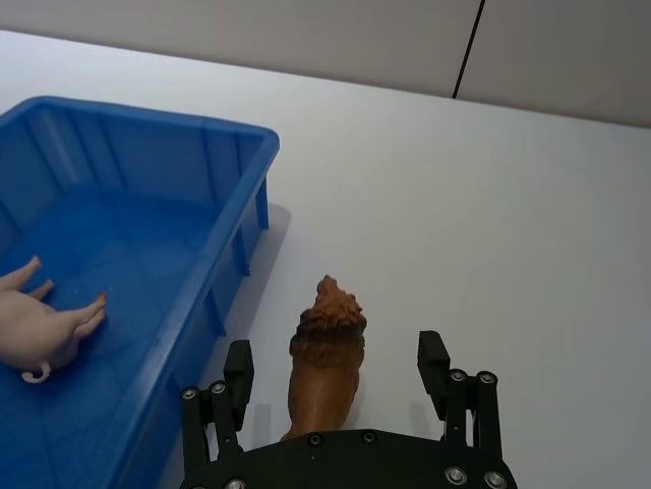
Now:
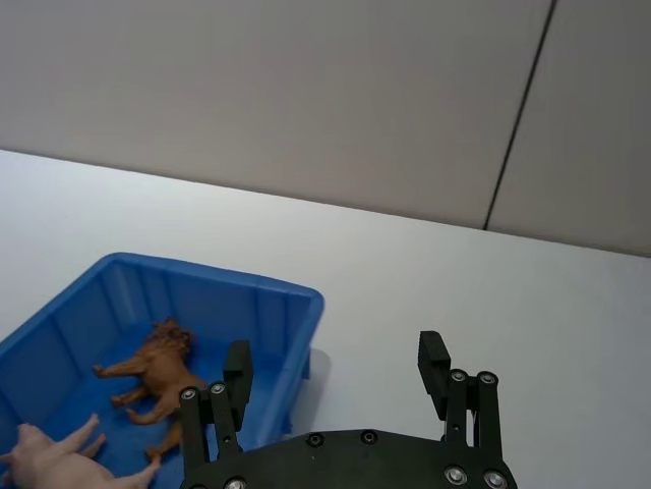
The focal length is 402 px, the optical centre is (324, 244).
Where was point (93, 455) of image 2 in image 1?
[38, 298]
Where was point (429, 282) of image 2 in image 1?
[392, 144]
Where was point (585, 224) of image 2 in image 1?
[552, 89]
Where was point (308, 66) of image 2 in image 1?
out of view
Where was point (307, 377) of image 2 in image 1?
[267, 227]
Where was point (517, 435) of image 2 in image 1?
[473, 272]
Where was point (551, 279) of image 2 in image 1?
[515, 141]
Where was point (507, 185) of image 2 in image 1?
[475, 45]
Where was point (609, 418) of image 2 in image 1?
[559, 255]
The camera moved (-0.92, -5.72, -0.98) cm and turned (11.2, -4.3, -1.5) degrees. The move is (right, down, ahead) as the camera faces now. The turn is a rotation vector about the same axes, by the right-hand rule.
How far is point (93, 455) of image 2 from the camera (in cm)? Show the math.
In image 1: (38, 298)
Lens distortion: small
Corrected for the turn = (38, 298) rotated by (-11.2, 4.3, 1.5) degrees = (68, 369)
Disparity in y = 369 - 455 = -86 px
Pixels from centre = 369 - 244 = 125 px
Depth = (focal length × move down - pixels from centre × move ahead) / disparity = (402 × (-5.72) - 125 × (-0.98)) / (-86) = (-2299.44 - (-122.5)) / (-86) = -2176.94 / (-86) = 25.3 cm
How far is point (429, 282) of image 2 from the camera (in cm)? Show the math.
In image 1: (392, 144)
Lens distortion: small
Corrected for the turn = (392, 144) rotated by (-11.2, 4.3, 1.5) degrees = (423, 226)
Disparity in y = 226 - 282 = -56 px
Pixels from centre = 226 - 244 = -18 px
Depth = (focal length × move down - pixels from centre × move ahead) / disparity = (402 × (-5.72) - (-18) × (-0.98)) / (-56) = (-2299.44 - 17.64) / (-56) = -2317.08 / (-56) = 41.4 cm
